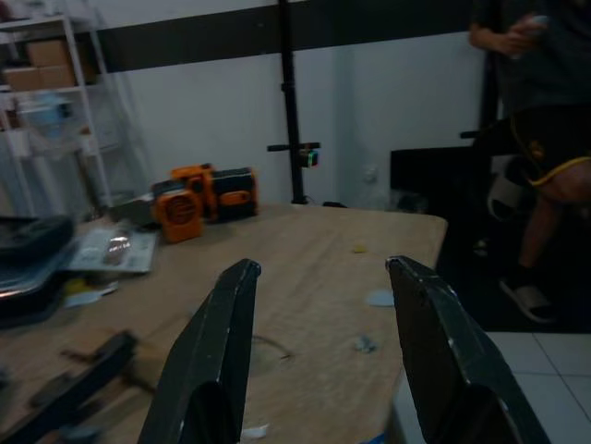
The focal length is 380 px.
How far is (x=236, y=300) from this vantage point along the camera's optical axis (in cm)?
8.3

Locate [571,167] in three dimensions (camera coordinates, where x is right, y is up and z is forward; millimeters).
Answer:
(750, 147, 1033)

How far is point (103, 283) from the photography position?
1.596ft

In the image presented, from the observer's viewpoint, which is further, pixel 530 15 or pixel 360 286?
pixel 530 15

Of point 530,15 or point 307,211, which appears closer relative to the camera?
point 307,211

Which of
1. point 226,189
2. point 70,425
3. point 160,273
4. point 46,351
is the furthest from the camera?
point 226,189

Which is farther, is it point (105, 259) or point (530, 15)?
point (530, 15)

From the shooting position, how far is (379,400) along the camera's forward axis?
0.293 metres

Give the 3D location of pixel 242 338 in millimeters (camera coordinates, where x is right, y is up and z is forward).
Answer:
(-12, -26, 84)

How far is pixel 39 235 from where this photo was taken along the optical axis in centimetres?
45.9

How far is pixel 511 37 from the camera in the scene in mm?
1134

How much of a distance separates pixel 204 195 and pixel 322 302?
317mm

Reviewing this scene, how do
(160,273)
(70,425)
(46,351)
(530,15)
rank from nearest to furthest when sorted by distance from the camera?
(70,425) → (46,351) → (160,273) → (530,15)

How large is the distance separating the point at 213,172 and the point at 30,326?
1.140ft

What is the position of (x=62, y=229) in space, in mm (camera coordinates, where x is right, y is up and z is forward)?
(-307, -11, 488)

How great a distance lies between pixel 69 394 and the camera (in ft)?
0.912

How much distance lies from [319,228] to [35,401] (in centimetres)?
41.1

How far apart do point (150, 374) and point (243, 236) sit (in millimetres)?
296

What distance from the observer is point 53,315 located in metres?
0.433

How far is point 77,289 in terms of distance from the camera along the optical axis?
47.6cm

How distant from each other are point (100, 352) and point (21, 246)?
0.218 metres

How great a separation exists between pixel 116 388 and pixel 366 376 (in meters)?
0.212

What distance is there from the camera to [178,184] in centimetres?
61.6
